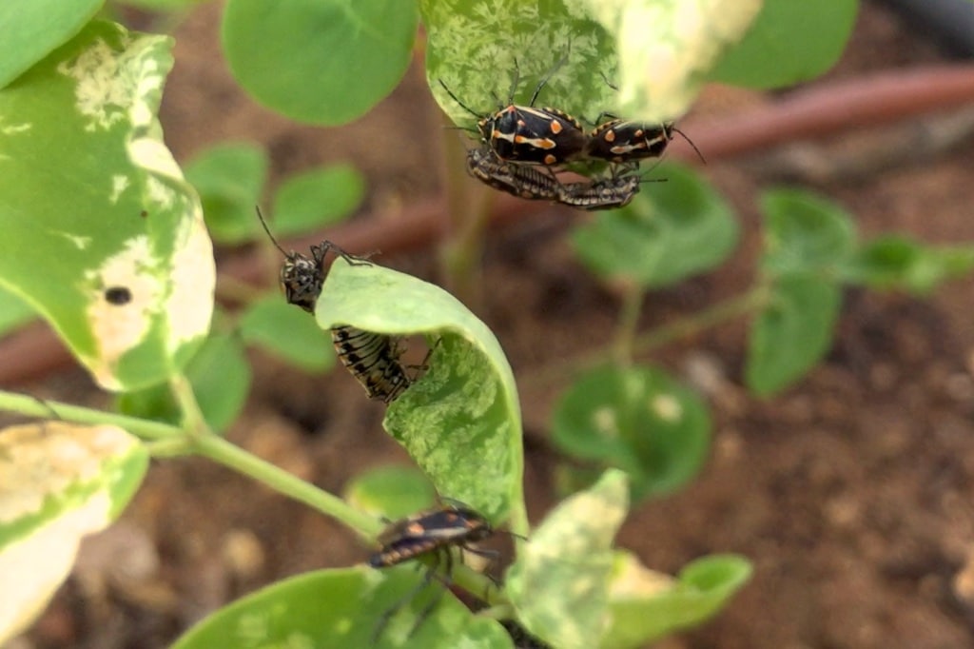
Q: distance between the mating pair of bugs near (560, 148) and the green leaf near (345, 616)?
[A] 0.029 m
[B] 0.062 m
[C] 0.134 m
[A] 0.029 m

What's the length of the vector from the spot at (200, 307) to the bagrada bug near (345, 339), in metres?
0.009 m

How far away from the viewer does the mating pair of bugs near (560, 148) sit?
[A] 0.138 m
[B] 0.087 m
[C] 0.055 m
[B] 0.087 m

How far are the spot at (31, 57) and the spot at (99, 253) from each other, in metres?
0.011 m

